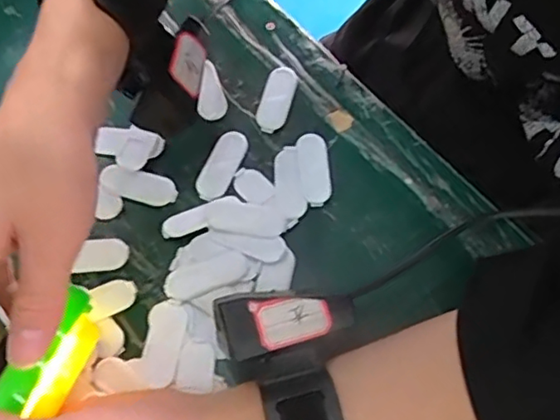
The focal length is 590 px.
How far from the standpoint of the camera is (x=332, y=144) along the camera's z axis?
391 mm

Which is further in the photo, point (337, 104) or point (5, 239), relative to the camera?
point (337, 104)

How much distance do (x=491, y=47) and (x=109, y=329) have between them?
0.933 ft

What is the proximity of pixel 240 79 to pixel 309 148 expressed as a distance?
75 millimetres

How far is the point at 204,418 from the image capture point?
277 millimetres

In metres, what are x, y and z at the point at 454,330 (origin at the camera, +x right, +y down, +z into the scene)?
(0.092, 0.064, 0.306)

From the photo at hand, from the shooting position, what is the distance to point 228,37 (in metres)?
0.43

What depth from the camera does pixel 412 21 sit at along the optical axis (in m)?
0.49

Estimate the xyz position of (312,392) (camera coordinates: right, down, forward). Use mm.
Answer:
(15, 87, 278)

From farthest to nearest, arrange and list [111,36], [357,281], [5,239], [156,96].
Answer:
1. [357,281]
2. [156,96]
3. [111,36]
4. [5,239]

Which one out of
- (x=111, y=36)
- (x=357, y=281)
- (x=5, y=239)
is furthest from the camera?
(x=357, y=281)

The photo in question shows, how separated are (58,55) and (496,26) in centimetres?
23.5

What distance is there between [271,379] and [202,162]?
15.5 cm

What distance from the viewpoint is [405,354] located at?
0.997 feet

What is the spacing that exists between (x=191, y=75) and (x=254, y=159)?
7.6cm

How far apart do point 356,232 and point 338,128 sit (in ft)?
0.25

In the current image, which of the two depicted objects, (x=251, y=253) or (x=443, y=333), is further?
(x=251, y=253)

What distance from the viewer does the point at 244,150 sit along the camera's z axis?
387mm

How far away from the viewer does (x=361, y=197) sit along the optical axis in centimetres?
37.8

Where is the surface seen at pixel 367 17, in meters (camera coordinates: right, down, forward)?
(0.079, -0.174, 0.527)

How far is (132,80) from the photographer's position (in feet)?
1.05

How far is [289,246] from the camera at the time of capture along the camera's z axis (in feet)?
1.20

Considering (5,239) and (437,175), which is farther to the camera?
(437,175)
